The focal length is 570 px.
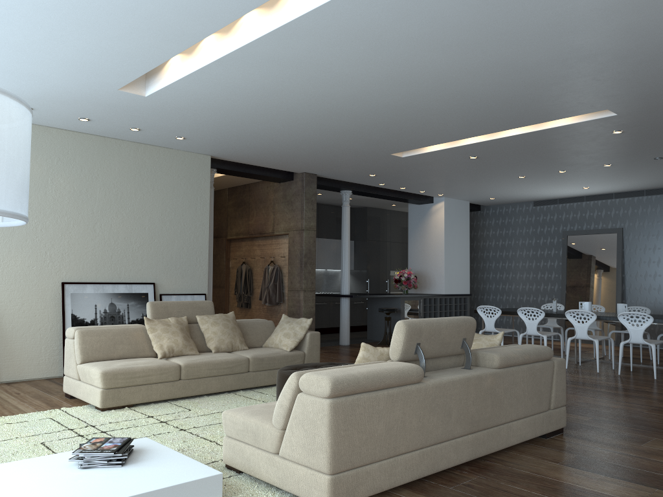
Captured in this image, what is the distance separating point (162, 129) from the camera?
6.96 metres

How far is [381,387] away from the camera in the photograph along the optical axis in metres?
3.13

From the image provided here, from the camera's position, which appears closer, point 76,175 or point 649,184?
point 76,175

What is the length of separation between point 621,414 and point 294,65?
14.0 ft

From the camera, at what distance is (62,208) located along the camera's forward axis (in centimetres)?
695

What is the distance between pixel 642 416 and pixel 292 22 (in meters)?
4.50

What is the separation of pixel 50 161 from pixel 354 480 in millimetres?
5704

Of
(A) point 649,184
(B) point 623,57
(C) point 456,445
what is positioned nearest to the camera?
(C) point 456,445

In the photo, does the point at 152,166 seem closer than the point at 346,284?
Yes

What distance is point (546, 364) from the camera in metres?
4.36

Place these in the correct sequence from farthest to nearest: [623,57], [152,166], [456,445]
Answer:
[152,166], [623,57], [456,445]

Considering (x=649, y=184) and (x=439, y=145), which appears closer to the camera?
(x=439, y=145)

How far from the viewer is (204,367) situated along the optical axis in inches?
224

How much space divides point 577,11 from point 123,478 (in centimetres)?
395

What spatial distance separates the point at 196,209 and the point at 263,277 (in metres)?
2.44

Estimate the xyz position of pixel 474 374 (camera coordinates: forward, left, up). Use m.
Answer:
(3.74, -0.93, -0.82)

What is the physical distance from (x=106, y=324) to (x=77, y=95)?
9.44 feet

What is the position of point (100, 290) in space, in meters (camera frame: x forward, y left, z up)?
(7.19, 2.90, -0.52)

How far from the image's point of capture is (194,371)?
5617mm

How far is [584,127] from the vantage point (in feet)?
21.9

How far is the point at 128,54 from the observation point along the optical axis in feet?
15.2

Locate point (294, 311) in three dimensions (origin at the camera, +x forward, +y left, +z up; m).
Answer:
(9.59, 0.61, -1.05)

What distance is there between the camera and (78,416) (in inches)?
191
